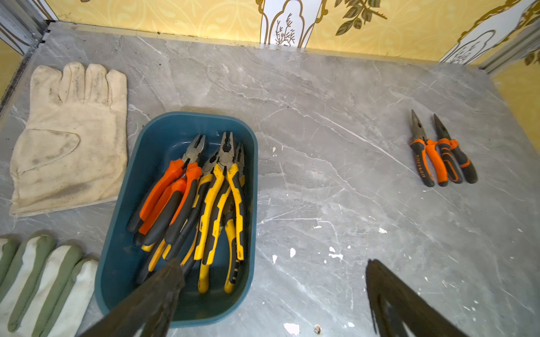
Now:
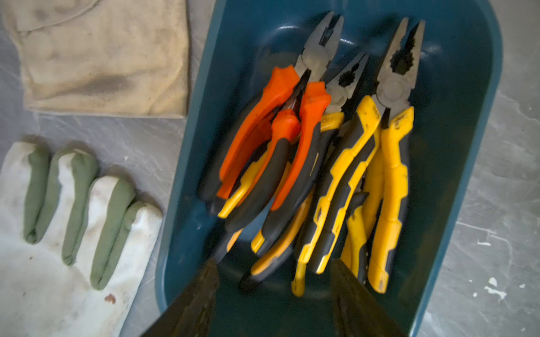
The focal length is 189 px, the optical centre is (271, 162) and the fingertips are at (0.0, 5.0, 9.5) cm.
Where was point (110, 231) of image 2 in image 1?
[59, 285]
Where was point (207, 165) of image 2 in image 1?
[133, 213]
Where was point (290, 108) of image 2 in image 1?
[181, 177]
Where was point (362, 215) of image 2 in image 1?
[233, 223]
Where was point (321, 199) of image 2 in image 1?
[201, 217]
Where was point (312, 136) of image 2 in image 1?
[191, 186]
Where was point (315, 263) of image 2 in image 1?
[206, 256]
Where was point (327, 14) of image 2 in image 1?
[197, 135]
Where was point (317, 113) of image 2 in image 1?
[193, 175]
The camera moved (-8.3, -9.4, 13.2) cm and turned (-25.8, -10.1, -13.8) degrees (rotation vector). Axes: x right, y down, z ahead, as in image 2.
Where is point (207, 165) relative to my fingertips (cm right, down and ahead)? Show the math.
Same point in image 1: (133, 213)
Lens distortion: small
With the camera's turn undone = (133, 213) rotated by (25.8, 10.1, 13.8) degrees = (179, 98)
Parallax in y = 98 - 165 = -67 px
Pixels from centre = 98 - 162 = -64 px
Depth = (focal length × move down - pixels from centre × move ahead) / parallax = (189 × (-9.4) - (-64) × 13.2) / (-67) = (-1776.6 - (-844.8)) / (-67) = -931.8 / (-67) = 13.9 cm
Right of the camera = (x - centre x) × depth / focal length = (207 - 271) × 13.9 / 189 = -4.7 cm
Down from the camera = (y - centre y) × depth / focal length = (165 - 162) × 13.9 / 189 = 0.2 cm
From the fingertips = (right, down, depth) - fingertips = (-4.7, 0.2, 13.9) - (0.0, 5.0, 9.5) = (-4.7, -4.8, 4.4) cm
Between the fingers? no
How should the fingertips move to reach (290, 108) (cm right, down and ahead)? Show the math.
Same point in image 1: (181, 177)
Lens distortion: small
With the camera's turn undone = (181, 177) rotated by (25.8, 10.1, 13.8) degrees = (223, 72)
Parallax in x = 223 - 290 = -67 px
Pixels from centre = 223 - 271 = -48 px
Depth = (focal length × move right - pixels from centre × move ahead) / parallax = (189 × (-8.3) - (-48) × 13.2) / (-67) = (-1568.7 - (-633.6)) / (-67) = -935.1 / (-67) = 14.0 cm
Right of the camera ≈ 1.4 cm
Down from the camera ≈ -3.8 cm
From the fingertips = (right, down, depth) - fingertips = (1.4, -3.8, 14.0) - (0.0, 5.0, 9.5) = (1.4, -8.8, 4.5) cm
Between the fingers? no
